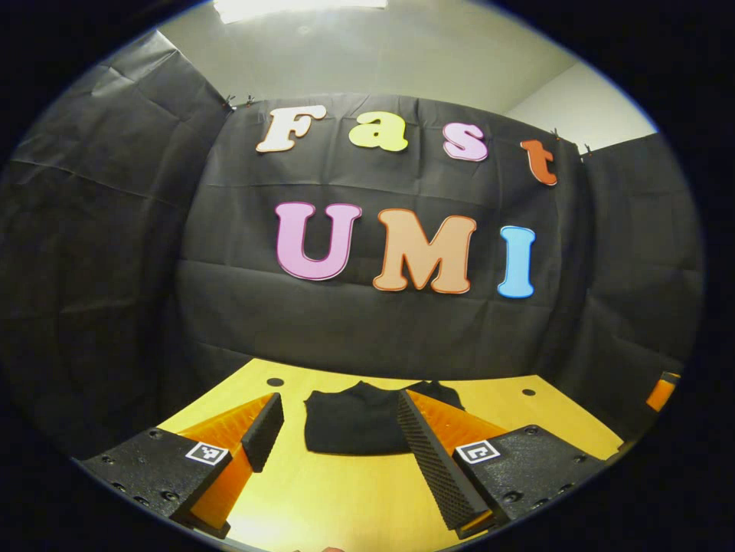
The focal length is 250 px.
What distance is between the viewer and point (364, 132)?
0.79 meters

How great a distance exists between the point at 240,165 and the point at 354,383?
3.384 ft

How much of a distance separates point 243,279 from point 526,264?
1.06 m

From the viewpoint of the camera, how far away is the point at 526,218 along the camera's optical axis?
794 mm

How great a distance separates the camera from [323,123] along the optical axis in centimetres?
80.9

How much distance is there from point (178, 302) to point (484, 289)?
46.37 inches

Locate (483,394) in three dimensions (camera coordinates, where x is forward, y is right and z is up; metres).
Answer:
(0.599, 0.365, -0.402)

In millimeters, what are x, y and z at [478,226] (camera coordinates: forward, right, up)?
(793, 400, 199)

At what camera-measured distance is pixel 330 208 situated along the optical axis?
0.80 meters

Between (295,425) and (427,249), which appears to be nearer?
(295,425)

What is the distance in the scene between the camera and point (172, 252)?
0.71 meters

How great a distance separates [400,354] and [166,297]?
90.8cm

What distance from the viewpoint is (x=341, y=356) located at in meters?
0.78

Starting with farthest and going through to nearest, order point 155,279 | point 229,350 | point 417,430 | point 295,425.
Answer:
point 229,350, point 155,279, point 295,425, point 417,430

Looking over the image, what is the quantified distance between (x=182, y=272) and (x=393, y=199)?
2.883 feet

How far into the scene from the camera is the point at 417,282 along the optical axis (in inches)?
31.13

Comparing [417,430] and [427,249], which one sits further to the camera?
[427,249]

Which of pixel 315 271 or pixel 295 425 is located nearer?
pixel 295 425

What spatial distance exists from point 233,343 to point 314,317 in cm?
34.2

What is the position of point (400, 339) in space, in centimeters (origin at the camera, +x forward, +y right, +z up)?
(78.9, 11.3, -24.1)

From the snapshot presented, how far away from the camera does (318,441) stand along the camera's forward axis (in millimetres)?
365

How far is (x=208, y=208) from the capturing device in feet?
2.61

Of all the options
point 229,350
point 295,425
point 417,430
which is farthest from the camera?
point 229,350
